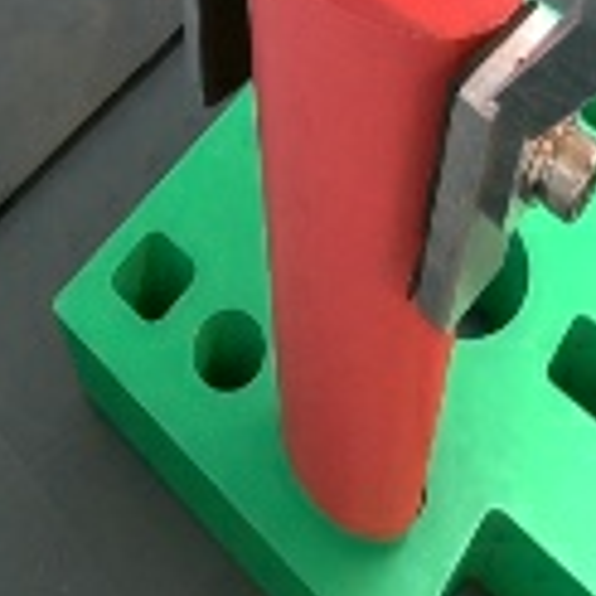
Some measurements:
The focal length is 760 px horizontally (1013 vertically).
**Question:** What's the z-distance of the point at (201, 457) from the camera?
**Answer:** 260 mm

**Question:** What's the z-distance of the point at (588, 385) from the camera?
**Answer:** 298 mm

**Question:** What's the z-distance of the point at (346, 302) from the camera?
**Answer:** 154 mm

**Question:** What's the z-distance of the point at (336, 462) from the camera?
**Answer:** 199 mm

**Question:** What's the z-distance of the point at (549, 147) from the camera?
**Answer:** 114 mm

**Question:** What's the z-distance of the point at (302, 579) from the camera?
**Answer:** 241 mm

